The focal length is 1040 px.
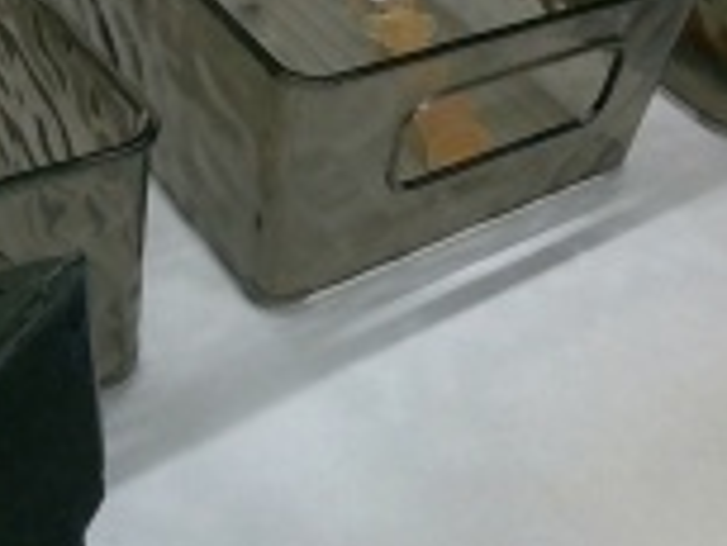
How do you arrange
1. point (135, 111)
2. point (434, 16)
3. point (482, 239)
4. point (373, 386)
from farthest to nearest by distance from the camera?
point (434, 16) > point (482, 239) > point (373, 386) > point (135, 111)

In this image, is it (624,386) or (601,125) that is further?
(601,125)

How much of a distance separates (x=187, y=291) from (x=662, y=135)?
0.614 ft

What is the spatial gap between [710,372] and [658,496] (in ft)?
0.161

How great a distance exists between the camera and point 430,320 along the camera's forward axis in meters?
0.287

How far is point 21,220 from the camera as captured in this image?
198mm

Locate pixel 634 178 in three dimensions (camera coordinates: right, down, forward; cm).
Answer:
(9.3, -3.3, 34.7)

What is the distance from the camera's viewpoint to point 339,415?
0.260 m

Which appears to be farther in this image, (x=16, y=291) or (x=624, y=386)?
(x=624, y=386)

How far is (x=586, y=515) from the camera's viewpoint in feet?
0.818

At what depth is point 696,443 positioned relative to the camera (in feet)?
0.886

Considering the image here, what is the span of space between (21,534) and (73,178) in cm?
12.8

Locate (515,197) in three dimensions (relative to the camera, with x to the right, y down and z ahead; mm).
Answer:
(48, -24, 319)

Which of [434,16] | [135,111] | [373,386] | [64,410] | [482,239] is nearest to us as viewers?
[64,410]

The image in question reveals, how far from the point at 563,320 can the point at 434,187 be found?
5.4 centimetres

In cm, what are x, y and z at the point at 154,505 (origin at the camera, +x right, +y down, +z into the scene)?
(-4.6, 5.2, 23.5)

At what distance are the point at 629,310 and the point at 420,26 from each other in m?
0.143

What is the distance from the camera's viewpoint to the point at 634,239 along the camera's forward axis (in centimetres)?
32.4

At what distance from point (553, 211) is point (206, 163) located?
11.6 cm

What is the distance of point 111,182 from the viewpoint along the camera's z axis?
0.206 meters

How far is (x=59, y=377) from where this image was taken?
86 mm

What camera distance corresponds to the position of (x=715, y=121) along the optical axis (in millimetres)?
377

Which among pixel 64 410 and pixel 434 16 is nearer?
pixel 64 410
